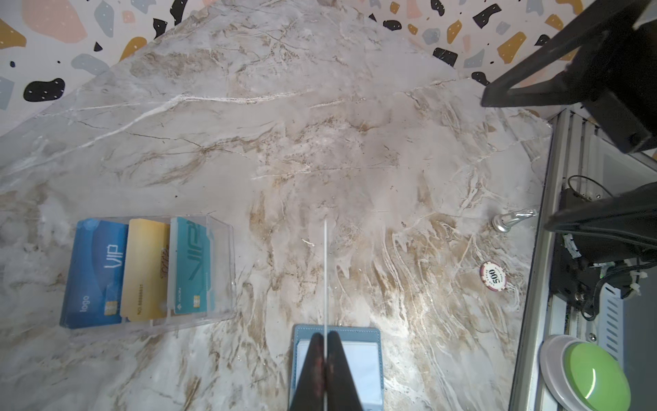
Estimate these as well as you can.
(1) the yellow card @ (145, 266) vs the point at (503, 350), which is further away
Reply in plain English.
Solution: Comparing the point at (503, 350) and the yellow card @ (145, 266), the more distant object is the point at (503, 350).
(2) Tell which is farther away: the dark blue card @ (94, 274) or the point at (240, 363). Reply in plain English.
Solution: Depth comparison of the dark blue card @ (94, 274) and the point at (240, 363): the farther is the point at (240, 363).
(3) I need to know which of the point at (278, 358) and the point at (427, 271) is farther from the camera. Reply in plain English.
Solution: Of the point at (278, 358) and the point at (427, 271), the more remote from the camera is the point at (427, 271).
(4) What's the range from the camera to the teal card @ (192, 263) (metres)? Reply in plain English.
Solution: From the lens, the teal card @ (192, 263) is about 0.24 meters away.
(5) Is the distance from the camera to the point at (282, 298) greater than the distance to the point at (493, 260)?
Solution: No
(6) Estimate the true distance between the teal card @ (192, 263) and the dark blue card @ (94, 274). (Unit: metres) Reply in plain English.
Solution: Going straight from the teal card @ (192, 263) to the dark blue card @ (94, 274) covers 0.07 meters.
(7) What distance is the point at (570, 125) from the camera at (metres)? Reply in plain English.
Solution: By my estimate, the point at (570, 125) is 0.49 meters from the camera.
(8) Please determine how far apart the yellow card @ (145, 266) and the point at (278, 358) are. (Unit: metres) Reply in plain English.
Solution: Between the yellow card @ (145, 266) and the point at (278, 358), the distance is 0.16 meters.
